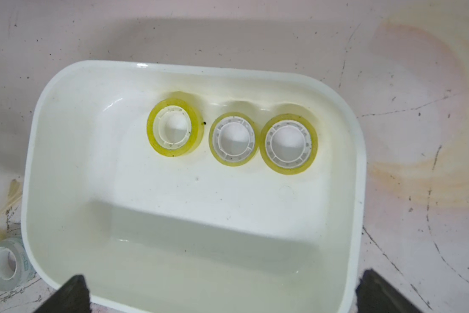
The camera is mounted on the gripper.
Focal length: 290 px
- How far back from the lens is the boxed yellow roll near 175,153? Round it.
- Around 25 cm.
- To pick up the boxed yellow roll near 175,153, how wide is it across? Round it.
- Around 5 cm across.
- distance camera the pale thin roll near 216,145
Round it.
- Close to 25 cm.
